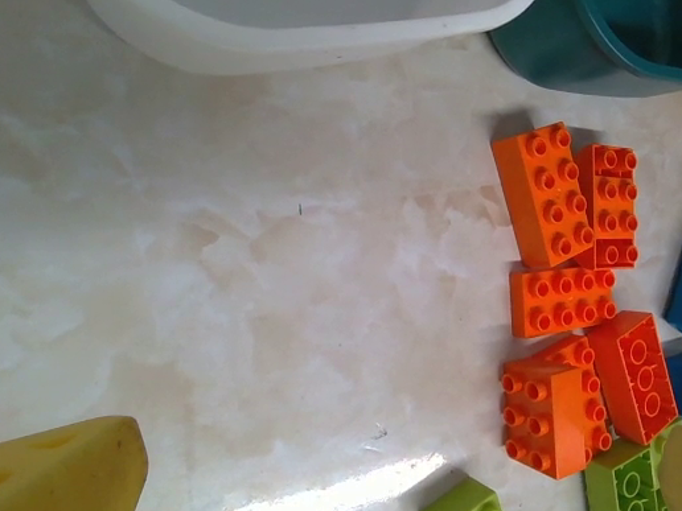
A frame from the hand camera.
Which half of the frame is the better place to drop a tool that must not touch the part of the white bowl @ (218,5), right or left?
Answer: right
Which way should the orange brick @ (538,173) slide to reach the nearer side edge of the photo, right or left?
Answer: right
If I push the white bowl @ (218,5) from its right side, will it move away from the centre or toward the centre of the photo?
Answer: away from the centre
